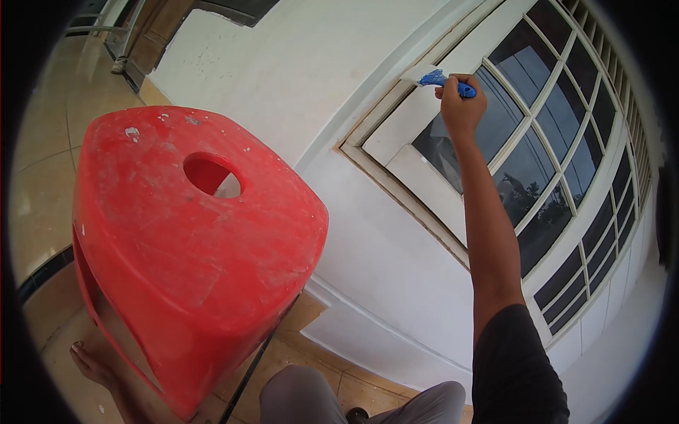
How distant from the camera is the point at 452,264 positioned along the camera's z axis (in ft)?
1.896

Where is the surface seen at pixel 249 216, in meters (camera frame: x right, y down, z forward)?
(-0.073, 0.000, 0.164)

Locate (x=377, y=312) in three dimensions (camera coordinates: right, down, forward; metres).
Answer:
(0.122, 0.319, 0.664)

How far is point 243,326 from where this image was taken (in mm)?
94

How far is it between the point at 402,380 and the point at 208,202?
1.135 meters

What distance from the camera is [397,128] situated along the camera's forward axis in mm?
445

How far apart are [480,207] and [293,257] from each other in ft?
0.891

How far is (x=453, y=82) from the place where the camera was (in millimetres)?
261

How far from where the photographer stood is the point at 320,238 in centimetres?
20.7

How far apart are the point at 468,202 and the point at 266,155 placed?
0.303m

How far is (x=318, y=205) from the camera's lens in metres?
0.252

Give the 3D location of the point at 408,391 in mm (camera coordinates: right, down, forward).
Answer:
(391, 1009, 903)

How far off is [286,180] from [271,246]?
114mm

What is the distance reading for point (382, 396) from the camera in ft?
2.606

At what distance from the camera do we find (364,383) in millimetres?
815

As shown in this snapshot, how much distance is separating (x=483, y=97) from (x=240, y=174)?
0.358m

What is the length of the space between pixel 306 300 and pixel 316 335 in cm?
18.6

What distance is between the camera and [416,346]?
2.302 ft
